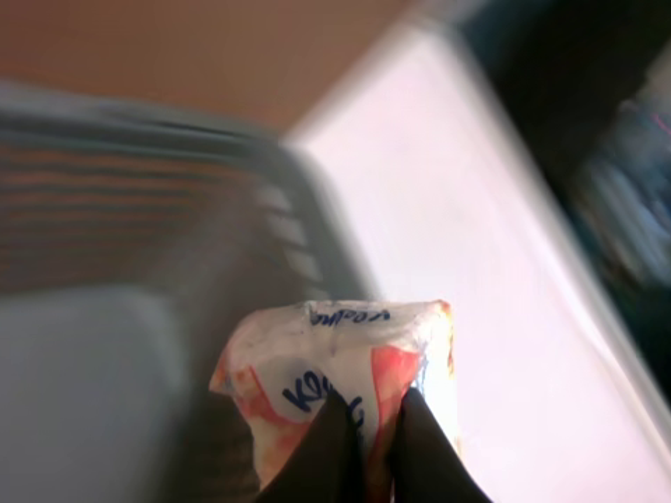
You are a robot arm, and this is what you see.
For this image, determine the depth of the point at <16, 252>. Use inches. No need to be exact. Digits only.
15
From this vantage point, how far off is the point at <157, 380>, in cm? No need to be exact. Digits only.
49
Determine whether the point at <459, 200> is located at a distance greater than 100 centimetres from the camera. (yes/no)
No.
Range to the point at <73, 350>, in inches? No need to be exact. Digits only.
18
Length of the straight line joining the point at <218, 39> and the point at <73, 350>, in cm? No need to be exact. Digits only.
34
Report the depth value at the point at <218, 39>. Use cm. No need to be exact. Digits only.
49
